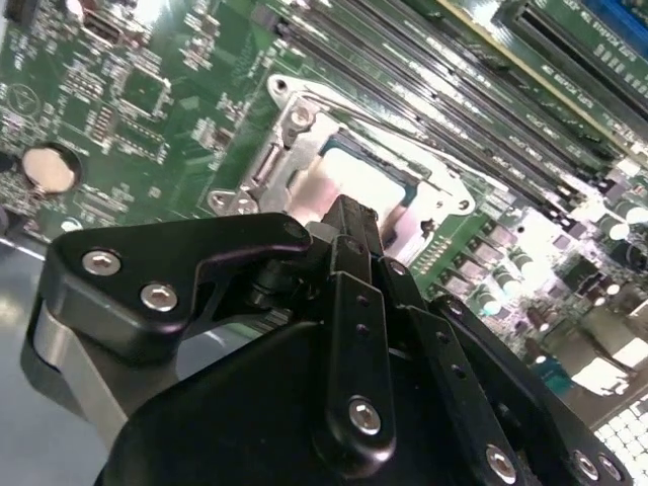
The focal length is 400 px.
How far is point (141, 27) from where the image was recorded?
0.488 feet

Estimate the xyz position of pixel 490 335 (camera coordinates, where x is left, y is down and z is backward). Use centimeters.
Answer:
(-4.8, 2.7, -11.3)

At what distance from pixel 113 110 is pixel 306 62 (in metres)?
0.081

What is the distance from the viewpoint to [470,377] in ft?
0.278

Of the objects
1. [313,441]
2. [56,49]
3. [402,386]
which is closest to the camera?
[313,441]

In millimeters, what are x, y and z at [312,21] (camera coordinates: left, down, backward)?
(4, -80, -146)

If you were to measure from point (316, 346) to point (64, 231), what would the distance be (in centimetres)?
16.2

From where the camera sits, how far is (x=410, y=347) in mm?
94

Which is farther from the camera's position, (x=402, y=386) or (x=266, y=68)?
(x=266, y=68)

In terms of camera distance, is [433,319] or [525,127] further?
[525,127]

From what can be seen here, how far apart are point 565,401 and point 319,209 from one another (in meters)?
0.175

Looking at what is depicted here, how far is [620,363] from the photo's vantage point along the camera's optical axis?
19.1 cm

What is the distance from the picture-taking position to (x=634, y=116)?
15.9 centimetres

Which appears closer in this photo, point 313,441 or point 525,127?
point 313,441

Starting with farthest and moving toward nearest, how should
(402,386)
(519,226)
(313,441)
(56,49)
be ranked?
(519,226) > (56,49) > (402,386) > (313,441)

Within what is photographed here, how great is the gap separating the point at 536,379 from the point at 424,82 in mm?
113

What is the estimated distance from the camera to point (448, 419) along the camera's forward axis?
2.85 inches

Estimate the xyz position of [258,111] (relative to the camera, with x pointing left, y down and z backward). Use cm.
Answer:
(2.6, -5.3, -16.3)

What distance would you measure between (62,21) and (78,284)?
134mm

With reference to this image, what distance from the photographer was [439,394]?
0.077 metres

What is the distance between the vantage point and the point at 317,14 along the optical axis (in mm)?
145

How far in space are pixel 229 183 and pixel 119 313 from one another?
0.119 metres

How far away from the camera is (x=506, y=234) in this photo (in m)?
0.184
